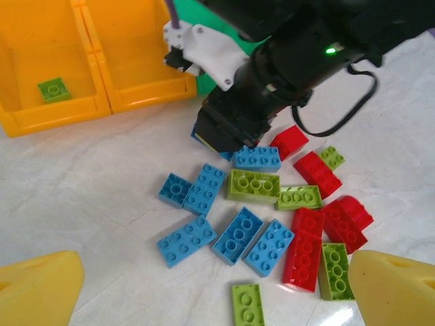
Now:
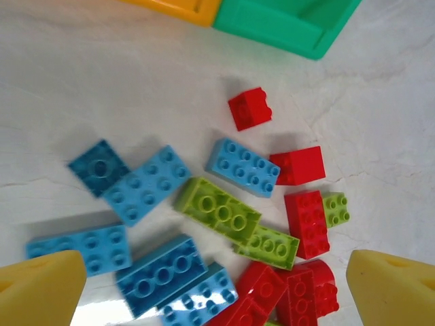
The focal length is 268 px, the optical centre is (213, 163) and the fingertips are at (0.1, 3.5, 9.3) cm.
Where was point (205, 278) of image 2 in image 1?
[266, 228]
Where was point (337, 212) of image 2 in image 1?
[333, 158]
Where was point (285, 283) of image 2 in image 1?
[322, 213]
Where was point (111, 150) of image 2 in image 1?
[177, 177]
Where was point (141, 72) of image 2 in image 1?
[172, 135]
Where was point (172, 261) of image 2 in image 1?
[241, 224]
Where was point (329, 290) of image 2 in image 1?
[358, 209]
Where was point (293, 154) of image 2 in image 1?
[280, 135]
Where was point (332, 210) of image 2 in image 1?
[328, 158]
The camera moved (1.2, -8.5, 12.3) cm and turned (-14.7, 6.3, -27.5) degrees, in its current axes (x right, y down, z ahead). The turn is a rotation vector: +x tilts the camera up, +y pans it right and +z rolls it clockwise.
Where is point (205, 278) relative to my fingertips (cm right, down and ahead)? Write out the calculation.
In image 1: (266, 228)
Lens distortion: small
Corrected for the turn = (266, 228) rotated by (14.7, -6.3, 27.5) degrees = (217, 170)
Parallax in y = 170 - 278 = -108 px
Pixels from centre = 170 - 163 = 7 px
Depth = (focal length · move down - pixels from centre · move ahead) / parallax = (268 · (-8.5) - 7 · 12.3) / (-108) = (-2278 - 86.1) / (-108) = -2364.1 / (-108) = 21.9 cm
Right of the camera = (x - centre x) · depth / focal length = (205 - 213) · 21.9 / 268 = -0.7 cm
Down from the camera = (y - centre y) · depth / focal length = (278 - 163) · 21.9 / 268 = 9.4 cm
Offset = (right, down, depth) - fingertips = (-0.7, 9.4, 21.9) - (0.1, 3.5, 9.3) = (-0.8, 5.9, 12.6) cm
Between the fingers? no
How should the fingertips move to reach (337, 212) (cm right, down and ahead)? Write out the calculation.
In image 1: (333, 158)
Lens distortion: small
Corrected for the turn = (333, 158) rotated by (14.7, -6.3, 27.5) degrees = (306, 140)
Parallax in y = 140 - 212 = -72 px
Pixels from centre = 140 - 163 = -23 px
Depth = (focal length · move down - pixels from centre · move ahead) / parallax = (268 · (-8.5) - (-23) · 12.3) / (-72) = (-2278 - (-282.9)) / (-72) = -1995.1 / (-72) = 27.7 cm
Right of the camera = (x - centre x) · depth / focal length = (337 - 213) · 27.7 / 268 = 12.8 cm
Down from the camera = (y - centre y) · depth / focal length = (212 - 163) · 27.7 / 268 = 5.1 cm
Offset = (right, down, depth) - fingertips = (12.8, 5.1, 27.7) - (0.1, 3.5, 9.3) = (12.7, 1.6, 18.4) cm
Between the fingers? no
